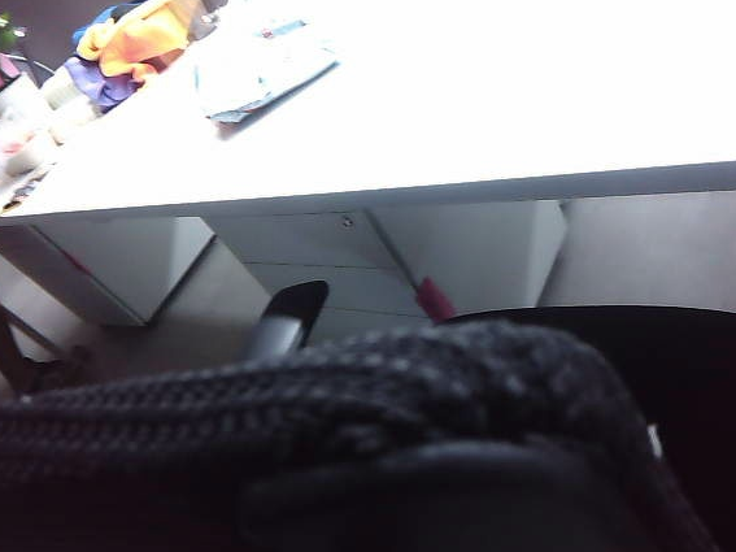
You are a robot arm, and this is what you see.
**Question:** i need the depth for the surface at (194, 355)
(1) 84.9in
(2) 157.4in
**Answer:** (1) 84.9in

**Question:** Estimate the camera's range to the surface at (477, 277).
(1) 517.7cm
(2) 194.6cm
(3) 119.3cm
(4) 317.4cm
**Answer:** (3) 119.3cm

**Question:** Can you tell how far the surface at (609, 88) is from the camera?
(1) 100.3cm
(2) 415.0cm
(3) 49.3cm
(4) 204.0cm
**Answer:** (3) 49.3cm

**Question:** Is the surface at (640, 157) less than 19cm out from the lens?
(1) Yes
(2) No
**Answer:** (2) No

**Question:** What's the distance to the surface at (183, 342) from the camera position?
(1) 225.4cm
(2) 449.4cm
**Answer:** (1) 225.4cm

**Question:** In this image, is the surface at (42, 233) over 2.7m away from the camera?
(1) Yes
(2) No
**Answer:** (2) No

